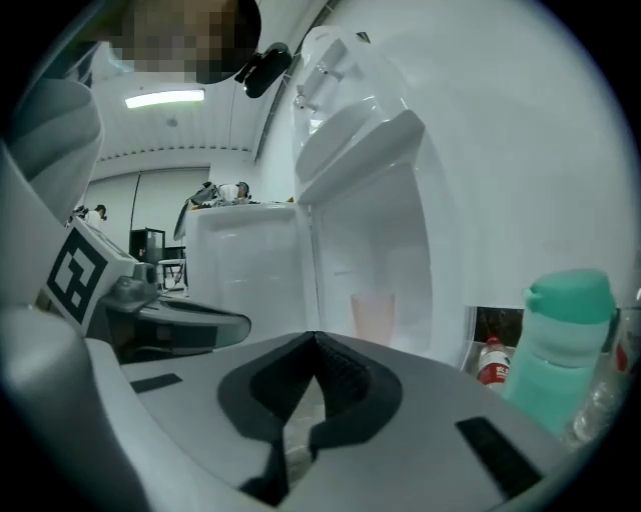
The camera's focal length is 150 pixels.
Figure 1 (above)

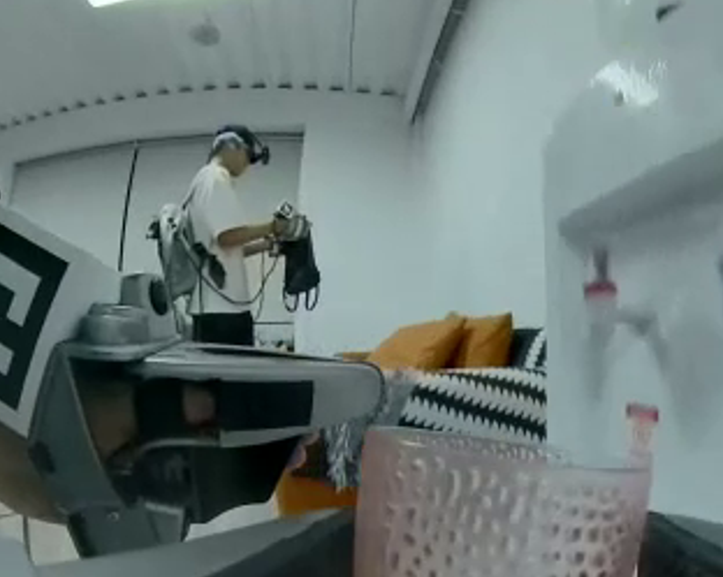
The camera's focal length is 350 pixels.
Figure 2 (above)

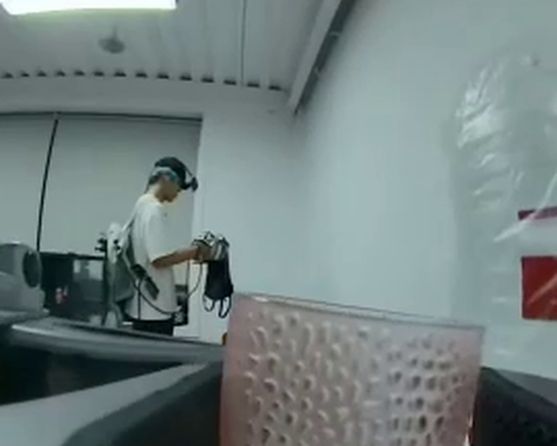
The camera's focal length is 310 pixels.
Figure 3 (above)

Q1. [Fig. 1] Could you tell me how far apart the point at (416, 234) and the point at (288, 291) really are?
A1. 32.9 centimeters

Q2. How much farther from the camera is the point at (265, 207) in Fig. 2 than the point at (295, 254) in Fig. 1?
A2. 294.3 centimeters

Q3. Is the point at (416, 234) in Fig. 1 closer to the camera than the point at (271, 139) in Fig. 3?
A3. yes

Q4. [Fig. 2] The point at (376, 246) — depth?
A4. 294.4 centimeters

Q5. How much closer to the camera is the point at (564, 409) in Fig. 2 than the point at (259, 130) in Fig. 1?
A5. 183.3 centimeters

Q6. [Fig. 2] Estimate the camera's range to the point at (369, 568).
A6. 6.6 centimeters

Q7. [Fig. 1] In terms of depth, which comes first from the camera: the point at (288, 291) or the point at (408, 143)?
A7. the point at (408, 143)

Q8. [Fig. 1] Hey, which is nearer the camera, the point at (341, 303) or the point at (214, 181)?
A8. the point at (341, 303)

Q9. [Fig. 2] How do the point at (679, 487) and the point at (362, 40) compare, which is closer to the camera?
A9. the point at (679, 487)

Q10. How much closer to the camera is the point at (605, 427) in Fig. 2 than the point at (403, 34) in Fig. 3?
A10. 80.6 centimeters

